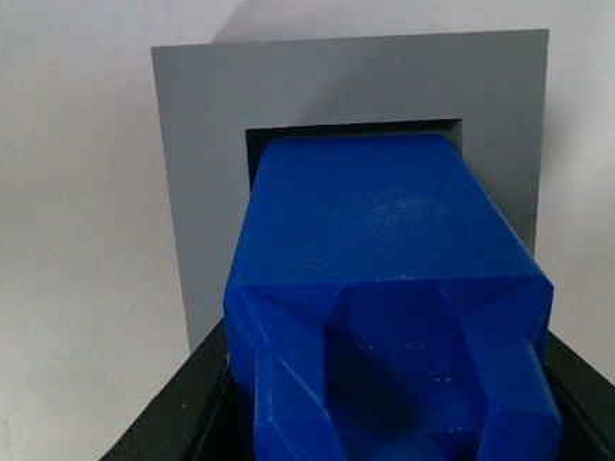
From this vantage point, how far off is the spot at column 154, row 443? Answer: Approximately 6.8 cm.
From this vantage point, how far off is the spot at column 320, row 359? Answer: Approximately 6.8 cm.
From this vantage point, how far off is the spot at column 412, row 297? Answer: Approximately 7.2 cm.
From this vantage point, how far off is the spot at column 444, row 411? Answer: Approximately 7.5 cm.
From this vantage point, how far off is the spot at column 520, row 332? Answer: Approximately 7.2 cm.
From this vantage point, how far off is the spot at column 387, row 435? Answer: Approximately 7.7 cm.
